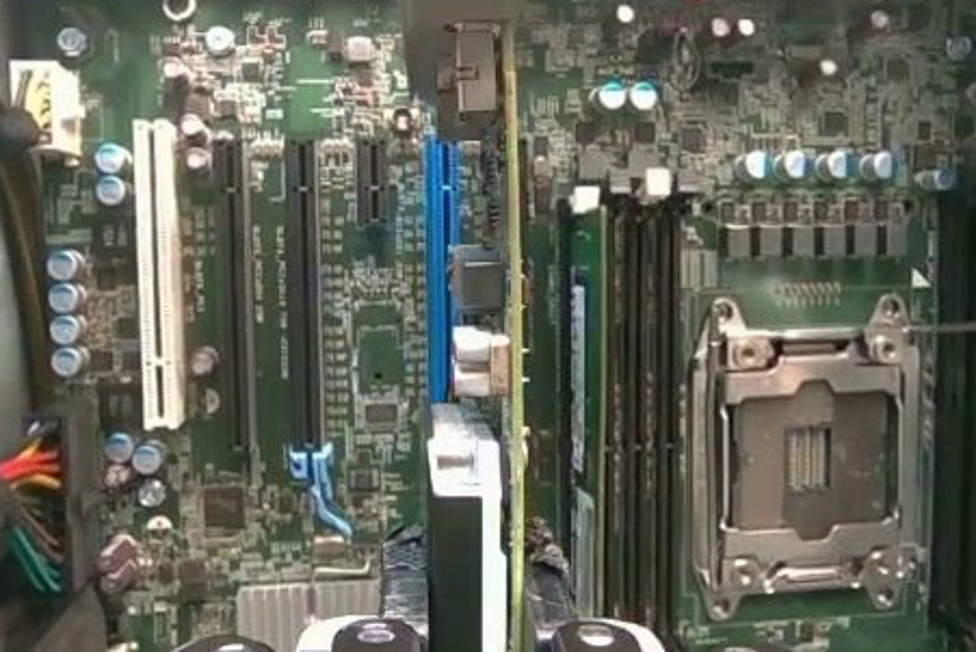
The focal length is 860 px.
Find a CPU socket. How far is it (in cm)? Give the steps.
Position in the image: (803, 414)
Opposite edges: (802, 329), (806, 589)
Size in pixels = √((806 − 802)² + (589 − 329)²) = 260 px
Real size ≈ 8.3 cm
Depth = focal length × real size ÷ size in pixels = 860 × 8.3 ÷ 260 = 27.5 cm
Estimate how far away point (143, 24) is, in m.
0.24
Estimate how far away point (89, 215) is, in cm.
24.6
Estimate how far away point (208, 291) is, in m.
0.25
